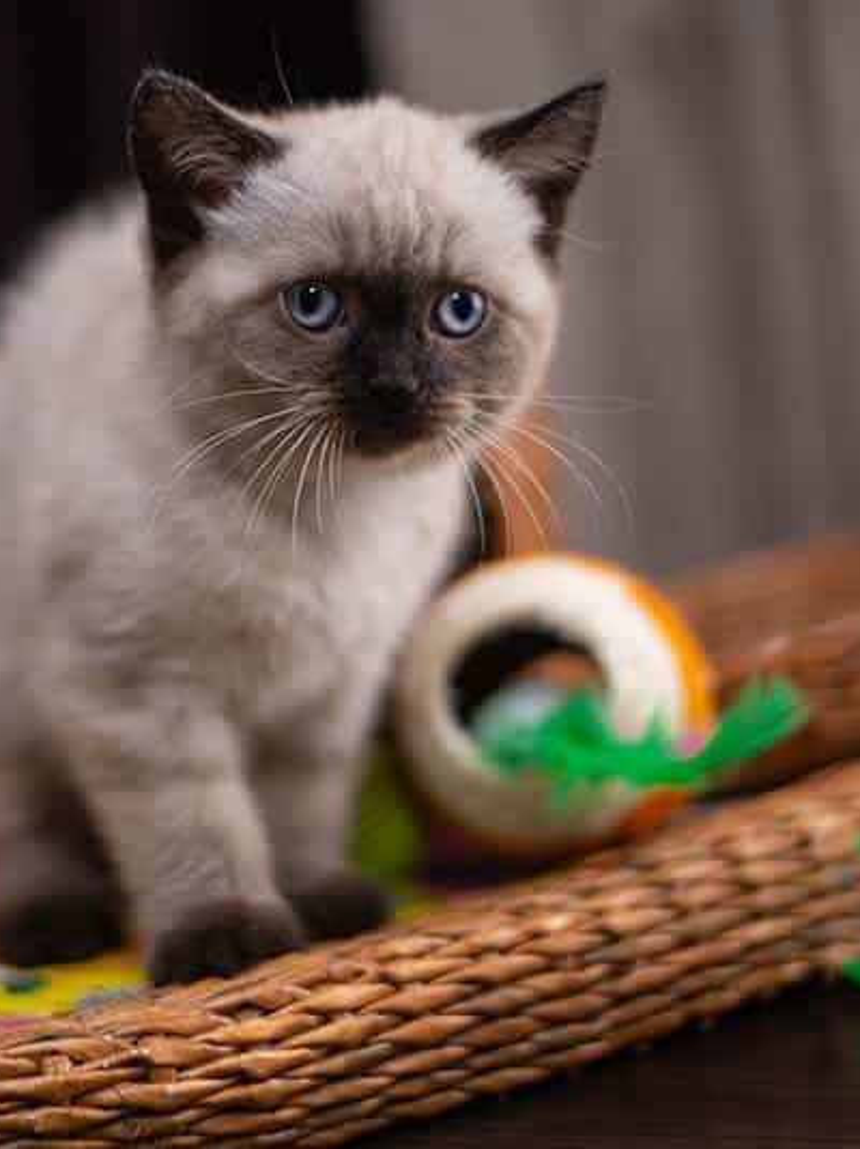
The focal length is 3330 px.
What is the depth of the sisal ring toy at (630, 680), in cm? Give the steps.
Edges: (390, 706), (717, 706)
Actual span ≈ 6.6 cm
Apparent span = 717 − 390 = 327 px
Distance = focal length × actual span ÷ apparent span = 3330 × 6.6 ÷ 327 = 67.2 cm
